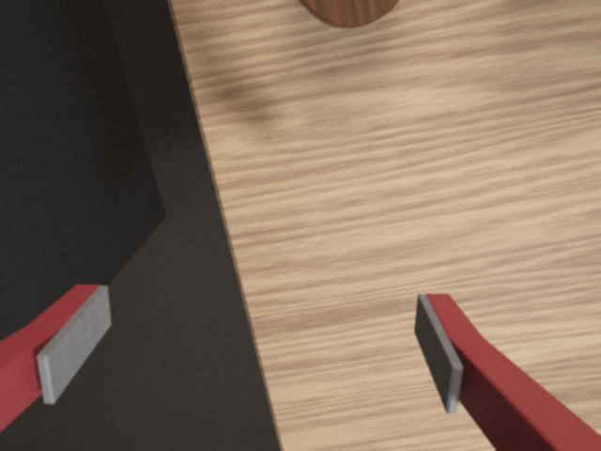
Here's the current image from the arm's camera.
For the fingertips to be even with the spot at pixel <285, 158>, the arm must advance 4 inches.
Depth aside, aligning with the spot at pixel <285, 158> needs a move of 0 inches to the right and 1 inch up.
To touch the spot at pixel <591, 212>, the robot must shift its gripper 6 inches to the right, 0 inches up and 4 inches forward.
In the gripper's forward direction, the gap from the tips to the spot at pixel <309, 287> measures 4 inches.
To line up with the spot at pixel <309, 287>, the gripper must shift right.
